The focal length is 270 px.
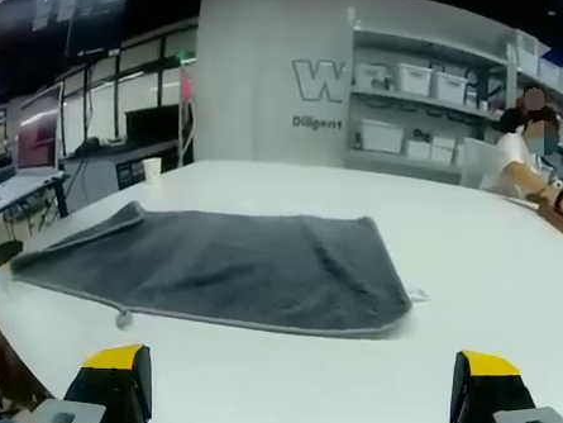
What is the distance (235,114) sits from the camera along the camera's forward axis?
2.768 metres

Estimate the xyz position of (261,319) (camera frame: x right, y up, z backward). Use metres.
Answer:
(-0.024, -0.124, -0.290)

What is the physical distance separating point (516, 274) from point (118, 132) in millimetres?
4908

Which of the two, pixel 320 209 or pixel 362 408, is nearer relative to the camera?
pixel 362 408

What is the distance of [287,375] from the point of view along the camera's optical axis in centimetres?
22.1

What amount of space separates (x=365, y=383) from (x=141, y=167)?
2.610 m

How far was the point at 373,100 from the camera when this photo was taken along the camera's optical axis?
2.500 meters

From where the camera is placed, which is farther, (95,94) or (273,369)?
(95,94)

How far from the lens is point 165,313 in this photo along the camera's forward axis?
0.291 meters

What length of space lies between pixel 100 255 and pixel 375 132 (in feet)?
7.733

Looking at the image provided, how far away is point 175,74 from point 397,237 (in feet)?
12.697

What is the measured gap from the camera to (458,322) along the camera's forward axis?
0.892 ft

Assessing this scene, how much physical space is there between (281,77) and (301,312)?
281.9cm

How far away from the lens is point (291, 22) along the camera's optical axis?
7.840 ft

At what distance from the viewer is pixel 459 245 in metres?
0.487

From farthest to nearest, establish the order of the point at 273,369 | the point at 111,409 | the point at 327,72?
1. the point at 327,72
2. the point at 273,369
3. the point at 111,409

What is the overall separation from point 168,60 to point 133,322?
405.8cm

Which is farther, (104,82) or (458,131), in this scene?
(104,82)

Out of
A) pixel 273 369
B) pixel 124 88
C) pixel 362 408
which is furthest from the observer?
pixel 124 88

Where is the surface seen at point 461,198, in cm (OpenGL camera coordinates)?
(69.6, 6.4, -87.4)

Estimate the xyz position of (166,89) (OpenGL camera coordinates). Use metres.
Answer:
(-1.695, 1.813, -3.383)

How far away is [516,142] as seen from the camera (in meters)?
1.010

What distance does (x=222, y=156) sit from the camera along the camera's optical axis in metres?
2.937
